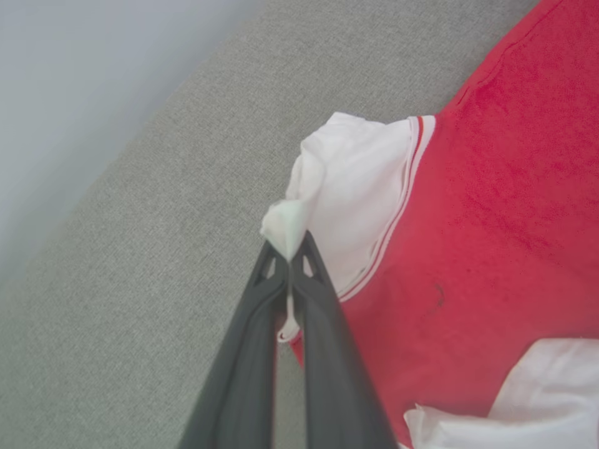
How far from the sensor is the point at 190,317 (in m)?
0.224

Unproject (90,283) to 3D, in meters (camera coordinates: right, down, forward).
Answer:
(-0.172, 0.049, 0.250)

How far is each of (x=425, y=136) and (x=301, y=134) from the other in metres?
0.095

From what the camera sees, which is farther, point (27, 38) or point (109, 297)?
point (27, 38)

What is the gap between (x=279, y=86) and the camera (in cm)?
26.2

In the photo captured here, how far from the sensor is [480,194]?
0.690 feet

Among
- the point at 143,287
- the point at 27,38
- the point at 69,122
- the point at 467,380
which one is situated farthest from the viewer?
the point at 69,122

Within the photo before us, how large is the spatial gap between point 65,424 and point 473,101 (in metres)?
0.396

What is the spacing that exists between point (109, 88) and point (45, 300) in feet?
0.903

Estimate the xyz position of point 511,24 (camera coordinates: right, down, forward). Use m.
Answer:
(0.176, -0.165, 0.234)

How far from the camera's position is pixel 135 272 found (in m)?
0.243

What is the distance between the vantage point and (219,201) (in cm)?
24.3

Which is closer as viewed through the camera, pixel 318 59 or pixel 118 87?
pixel 318 59

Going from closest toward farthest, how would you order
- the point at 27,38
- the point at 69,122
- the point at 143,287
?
the point at 143,287
the point at 27,38
the point at 69,122

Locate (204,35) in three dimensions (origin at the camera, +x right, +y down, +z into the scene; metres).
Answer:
(-0.132, -0.264, 0.411)

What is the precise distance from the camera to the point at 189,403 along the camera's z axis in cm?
21.0

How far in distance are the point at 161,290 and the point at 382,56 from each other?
0.858ft

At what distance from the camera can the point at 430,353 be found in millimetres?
192

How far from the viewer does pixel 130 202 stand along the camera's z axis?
26.3 centimetres

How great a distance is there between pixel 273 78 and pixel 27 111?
30.2 centimetres

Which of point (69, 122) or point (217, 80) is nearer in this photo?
point (217, 80)

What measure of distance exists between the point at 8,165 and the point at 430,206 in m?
0.477

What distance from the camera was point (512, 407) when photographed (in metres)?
0.178
